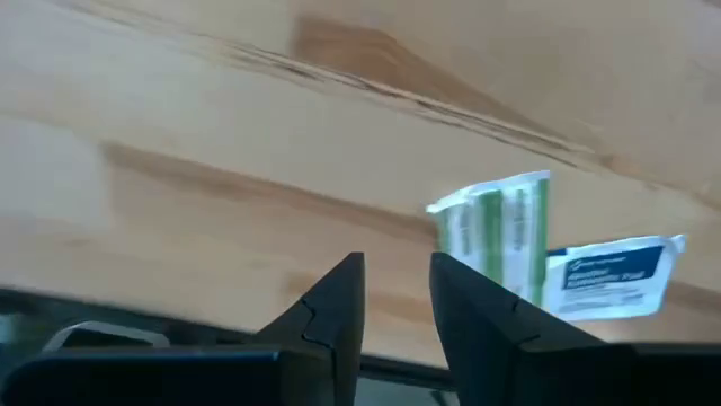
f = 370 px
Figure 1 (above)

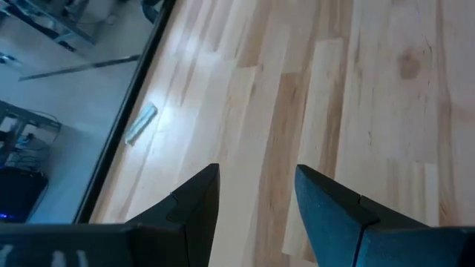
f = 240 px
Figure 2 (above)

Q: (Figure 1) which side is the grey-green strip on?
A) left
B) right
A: B
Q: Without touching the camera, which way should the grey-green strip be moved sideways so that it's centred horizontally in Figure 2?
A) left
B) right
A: B
